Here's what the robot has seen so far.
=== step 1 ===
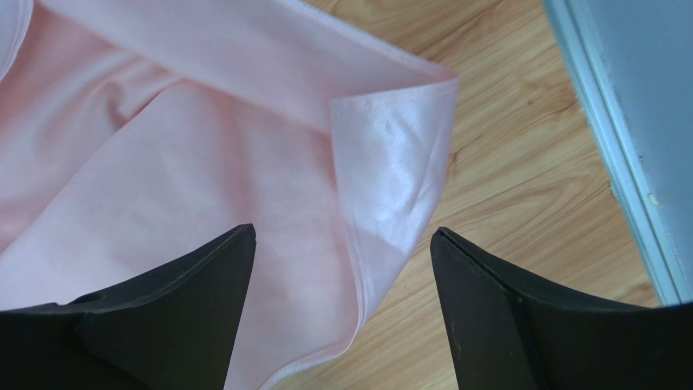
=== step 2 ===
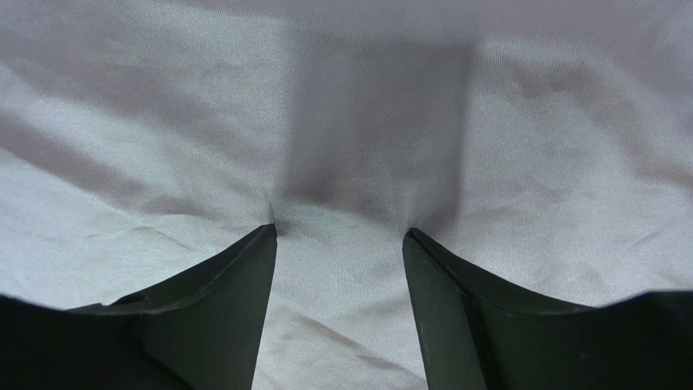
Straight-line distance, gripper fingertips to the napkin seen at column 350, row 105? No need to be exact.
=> 2in
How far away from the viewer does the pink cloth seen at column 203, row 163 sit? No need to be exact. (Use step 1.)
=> 9in
